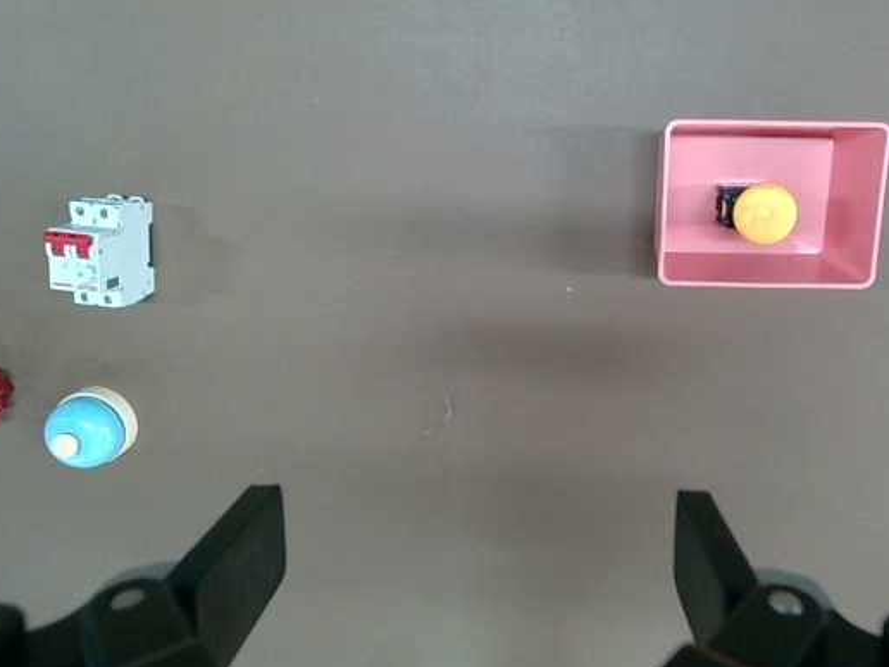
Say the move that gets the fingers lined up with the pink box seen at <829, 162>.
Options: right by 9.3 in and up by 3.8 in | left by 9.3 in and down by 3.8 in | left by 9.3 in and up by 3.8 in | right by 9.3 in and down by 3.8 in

right by 9.3 in and up by 3.8 in

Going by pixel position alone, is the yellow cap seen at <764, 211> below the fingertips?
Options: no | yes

no

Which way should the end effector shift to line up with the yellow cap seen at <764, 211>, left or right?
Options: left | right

right

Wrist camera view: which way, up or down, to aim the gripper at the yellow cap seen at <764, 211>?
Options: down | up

up

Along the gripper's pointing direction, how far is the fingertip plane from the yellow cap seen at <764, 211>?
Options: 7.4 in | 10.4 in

10.4 in

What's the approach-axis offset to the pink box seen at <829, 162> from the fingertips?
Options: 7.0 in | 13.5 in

13.5 in

